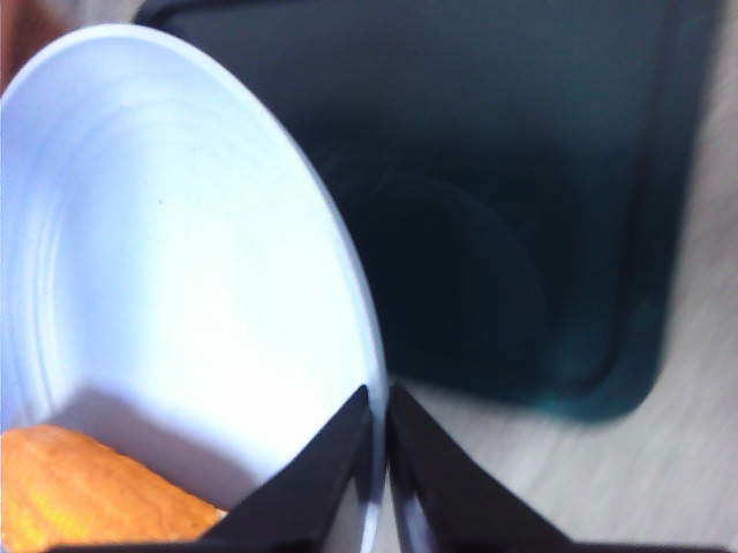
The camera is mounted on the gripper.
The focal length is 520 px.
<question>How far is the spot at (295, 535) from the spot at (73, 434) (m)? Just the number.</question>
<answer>0.156</answer>
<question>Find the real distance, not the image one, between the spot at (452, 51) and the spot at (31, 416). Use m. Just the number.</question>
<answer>0.210</answer>
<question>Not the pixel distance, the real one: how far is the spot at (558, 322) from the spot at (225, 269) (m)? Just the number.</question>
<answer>0.111</answer>
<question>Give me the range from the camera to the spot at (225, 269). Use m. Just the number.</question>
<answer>0.153</answer>
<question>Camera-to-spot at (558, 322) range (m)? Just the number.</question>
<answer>0.179</answer>
